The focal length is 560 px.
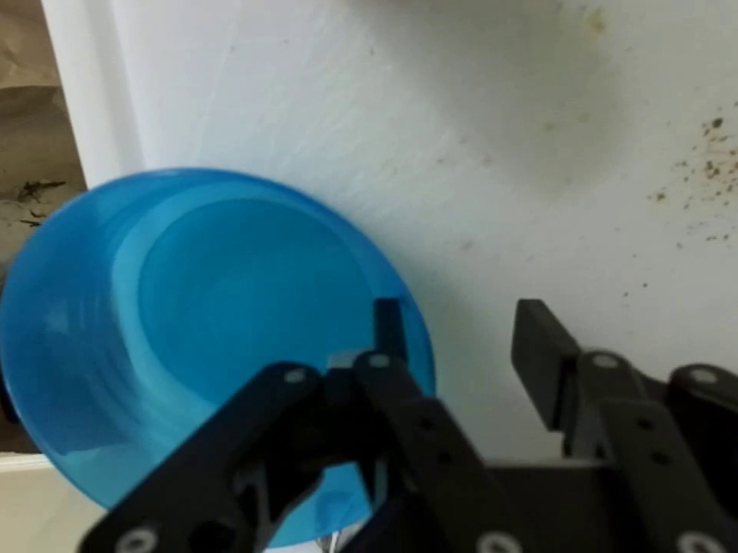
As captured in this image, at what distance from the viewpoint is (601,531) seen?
83 mm

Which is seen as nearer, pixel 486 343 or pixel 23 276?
pixel 23 276

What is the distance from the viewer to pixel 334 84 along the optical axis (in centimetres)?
16.9

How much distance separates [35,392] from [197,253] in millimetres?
65

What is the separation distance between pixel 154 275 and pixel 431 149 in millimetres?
104

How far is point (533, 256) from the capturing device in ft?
0.62

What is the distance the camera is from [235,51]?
0.546ft

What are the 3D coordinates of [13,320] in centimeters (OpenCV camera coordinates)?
(-10.0, 1.3, 15.7)

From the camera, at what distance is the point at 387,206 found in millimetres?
183

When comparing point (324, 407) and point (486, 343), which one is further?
point (486, 343)

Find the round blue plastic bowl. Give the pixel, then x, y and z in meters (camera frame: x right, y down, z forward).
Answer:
[204,315], at (-0.059, 0.014, 0.201)

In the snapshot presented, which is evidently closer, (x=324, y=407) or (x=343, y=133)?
(x=324, y=407)

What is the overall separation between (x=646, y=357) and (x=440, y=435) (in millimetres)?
139

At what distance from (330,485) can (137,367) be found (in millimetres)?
86

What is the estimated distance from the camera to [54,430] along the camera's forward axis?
0.17 metres

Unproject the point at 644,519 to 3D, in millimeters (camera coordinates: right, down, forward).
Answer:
(36, 32, 74)

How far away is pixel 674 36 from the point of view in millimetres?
165

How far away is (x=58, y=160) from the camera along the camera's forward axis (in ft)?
1.25
